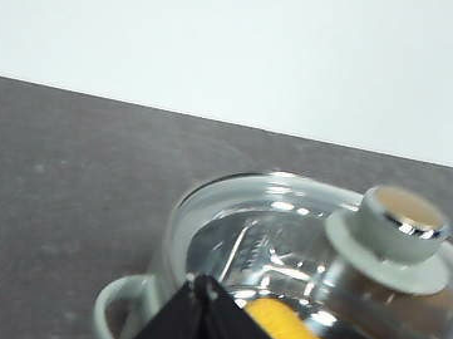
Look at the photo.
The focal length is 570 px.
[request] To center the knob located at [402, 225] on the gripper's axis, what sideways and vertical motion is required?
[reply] Go 4.0 in to the right and 1.9 in down.
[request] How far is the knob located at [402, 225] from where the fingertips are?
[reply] It measures 7.2 in.
